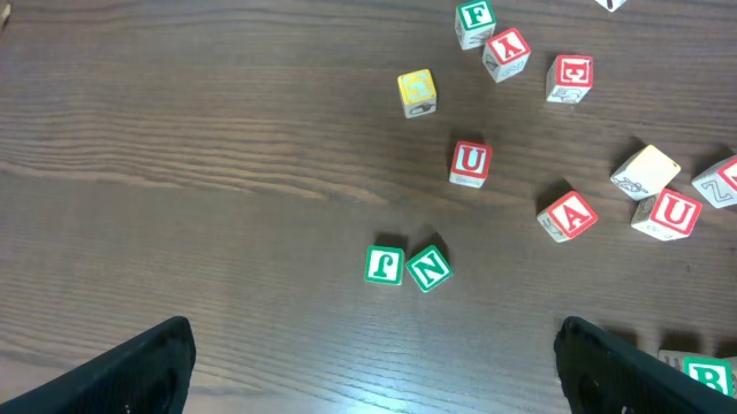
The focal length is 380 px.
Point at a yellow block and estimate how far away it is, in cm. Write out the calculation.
Position in the image: (416, 82)
Edges: (401, 91), (432, 82)
Apparent size = √((432 - 401)² + (91 - 82)²) = 32 px
Actual size ≈ 2.9 cm
Distance = focal length × actual size / apparent size = 380 × 2.9 / 32 = 34.4 cm
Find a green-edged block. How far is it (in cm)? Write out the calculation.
Position in the image: (428, 268)
Edges: (418, 253), (439, 283)
Apparent size = √((439 - 418)² + (283 - 253)²) = 37 px
Actual size ≈ 3.0 cm
Distance = focal length × actual size / apparent size = 380 × 3.0 / 37 = 30.8 cm
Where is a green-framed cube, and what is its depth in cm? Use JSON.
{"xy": [475, 24], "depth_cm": 34.8}
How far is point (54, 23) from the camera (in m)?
0.47
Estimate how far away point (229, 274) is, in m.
0.36
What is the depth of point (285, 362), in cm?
34.0
